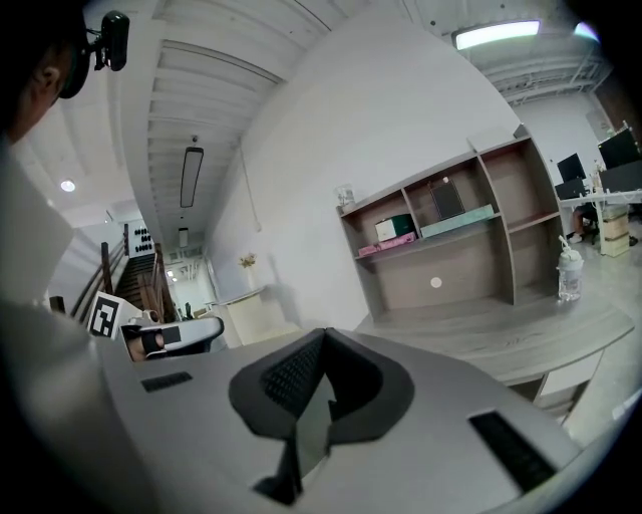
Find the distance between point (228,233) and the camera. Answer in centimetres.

Depth: 210.0 centimetres.

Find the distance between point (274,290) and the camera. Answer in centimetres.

Depth: 147.0 centimetres.

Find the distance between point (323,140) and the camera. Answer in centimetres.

Depth: 82.2 centimetres.

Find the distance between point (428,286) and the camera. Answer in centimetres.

Depth: 62.2 centimetres.

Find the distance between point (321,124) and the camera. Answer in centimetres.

Depth: 80.6 centimetres.

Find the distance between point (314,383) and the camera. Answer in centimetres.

Depth: 8.6 centimetres.

